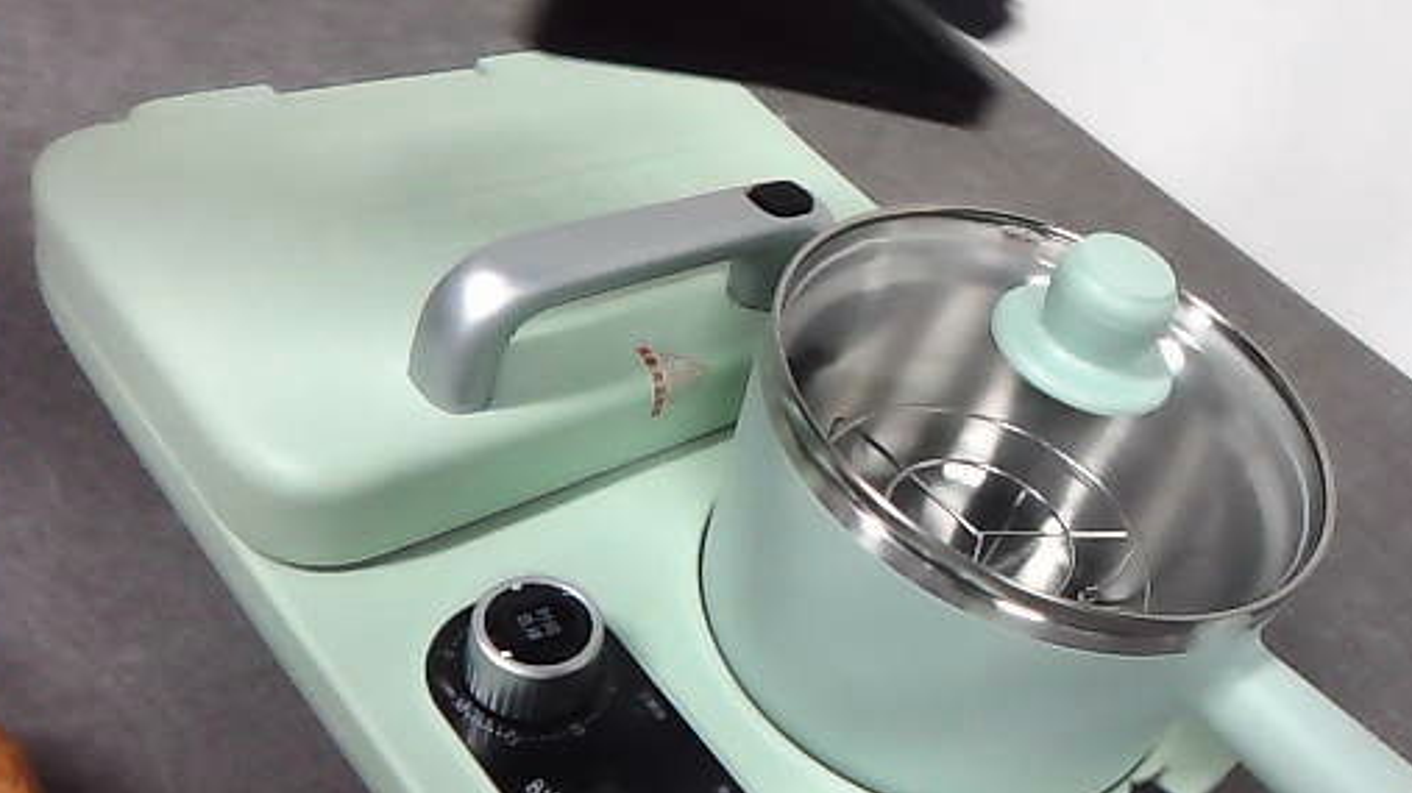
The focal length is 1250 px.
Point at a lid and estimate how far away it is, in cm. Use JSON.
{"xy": [1009, 491], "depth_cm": 38.6}
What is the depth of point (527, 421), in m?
0.35
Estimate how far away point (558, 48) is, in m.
0.22
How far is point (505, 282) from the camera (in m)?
0.33
